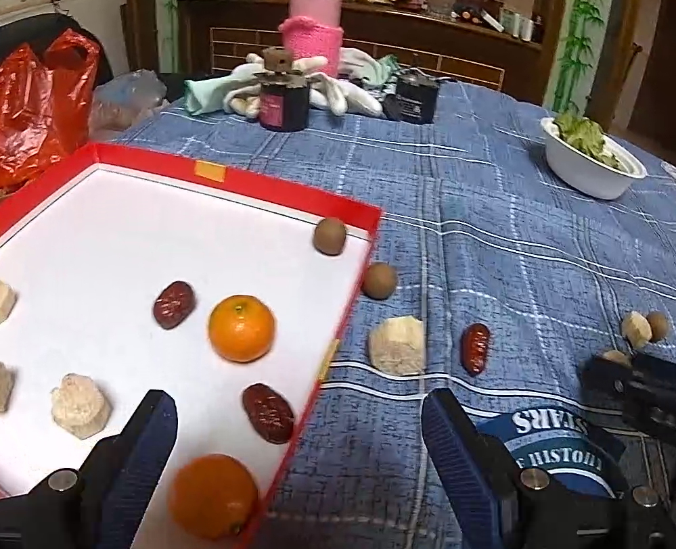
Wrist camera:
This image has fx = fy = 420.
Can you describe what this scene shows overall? A table covered with a blue denim-look cloth holds a shallow white tray with a red rim, with small fruits and pale chunks in and around it. Dark gripper jaws reach in from the bottom edge. Farther back are a bowl of leafy greens, a shiny plastic bag, a pair of gloves and some dark containers.
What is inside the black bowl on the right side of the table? The bowl is white; it holds leafy greens.
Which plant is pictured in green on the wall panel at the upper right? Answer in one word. Bamboo
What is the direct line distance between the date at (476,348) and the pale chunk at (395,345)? 0.05 m
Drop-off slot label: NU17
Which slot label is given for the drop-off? NU17
